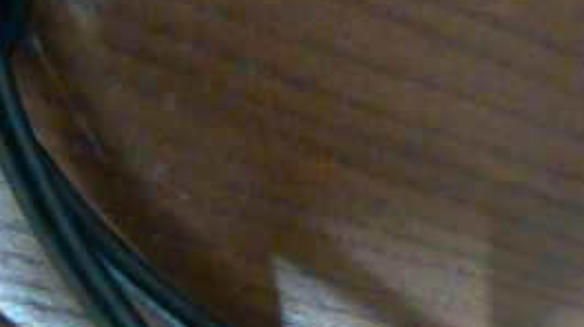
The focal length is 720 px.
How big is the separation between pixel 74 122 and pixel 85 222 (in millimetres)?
12

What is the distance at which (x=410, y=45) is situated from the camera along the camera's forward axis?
0.095 metres

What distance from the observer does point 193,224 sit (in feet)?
0.323

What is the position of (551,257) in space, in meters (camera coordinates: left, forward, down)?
(-0.039, 0.104, 0.014)

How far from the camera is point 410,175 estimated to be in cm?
9.9

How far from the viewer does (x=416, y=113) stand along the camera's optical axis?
3.84 inches

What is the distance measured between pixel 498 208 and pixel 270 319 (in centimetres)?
3.7

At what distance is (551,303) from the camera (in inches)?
4.17

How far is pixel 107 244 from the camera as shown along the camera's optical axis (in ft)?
0.316

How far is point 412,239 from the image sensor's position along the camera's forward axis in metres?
0.102

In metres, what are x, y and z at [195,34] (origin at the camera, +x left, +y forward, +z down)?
(0.011, 0.093, -0.016)

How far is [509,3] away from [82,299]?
0.068 meters

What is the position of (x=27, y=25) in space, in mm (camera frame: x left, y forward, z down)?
(30, 91, -16)

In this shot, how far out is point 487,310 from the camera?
10.5 centimetres

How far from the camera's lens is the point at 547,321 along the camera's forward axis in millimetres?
107

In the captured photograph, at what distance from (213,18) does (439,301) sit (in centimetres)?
5.0

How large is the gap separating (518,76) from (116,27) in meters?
0.052
